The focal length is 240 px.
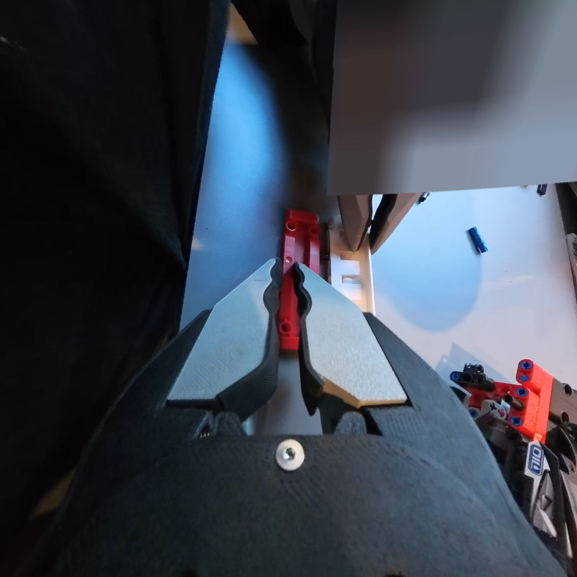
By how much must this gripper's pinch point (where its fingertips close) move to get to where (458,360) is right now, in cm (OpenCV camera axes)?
(12.6, 6.7, 2.6)

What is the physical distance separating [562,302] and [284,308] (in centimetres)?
27.5

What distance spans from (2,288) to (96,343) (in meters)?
0.043

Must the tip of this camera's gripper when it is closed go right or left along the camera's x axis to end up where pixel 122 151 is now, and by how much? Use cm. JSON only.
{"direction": "left", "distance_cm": 6.4}

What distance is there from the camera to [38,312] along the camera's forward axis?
0.098 meters

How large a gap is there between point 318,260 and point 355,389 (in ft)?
0.328

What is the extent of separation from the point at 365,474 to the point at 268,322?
0.053 m

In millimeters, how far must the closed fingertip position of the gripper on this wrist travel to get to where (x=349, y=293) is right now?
44

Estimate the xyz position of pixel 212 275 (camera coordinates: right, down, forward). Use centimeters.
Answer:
(-4.4, -0.7, 14.0)

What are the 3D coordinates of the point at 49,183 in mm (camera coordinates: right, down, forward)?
(-82, -36, 83)

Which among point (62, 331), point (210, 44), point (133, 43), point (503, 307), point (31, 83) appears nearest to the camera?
point (31, 83)

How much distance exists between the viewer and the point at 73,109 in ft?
0.232

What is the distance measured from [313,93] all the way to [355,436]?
0.234m

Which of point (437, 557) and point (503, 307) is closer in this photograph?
point (437, 557)

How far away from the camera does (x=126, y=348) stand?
12.4 centimetres

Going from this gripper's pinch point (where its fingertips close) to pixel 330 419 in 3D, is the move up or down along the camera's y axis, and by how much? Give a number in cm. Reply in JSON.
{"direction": "down", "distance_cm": 5.4}

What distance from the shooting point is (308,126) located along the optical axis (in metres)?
0.185

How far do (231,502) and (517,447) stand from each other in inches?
6.15

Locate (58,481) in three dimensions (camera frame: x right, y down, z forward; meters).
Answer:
(-0.104, 0.087, 0.110)

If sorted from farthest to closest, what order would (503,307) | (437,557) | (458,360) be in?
(503,307) → (458,360) → (437,557)

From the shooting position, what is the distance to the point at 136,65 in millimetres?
87

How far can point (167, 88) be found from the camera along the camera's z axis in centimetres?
10.2

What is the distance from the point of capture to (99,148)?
0.083 meters

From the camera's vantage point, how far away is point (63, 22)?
6.2 cm

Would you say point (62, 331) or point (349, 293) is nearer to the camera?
point (62, 331)

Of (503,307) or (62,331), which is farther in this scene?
(503,307)

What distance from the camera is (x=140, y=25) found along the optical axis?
0.280 feet
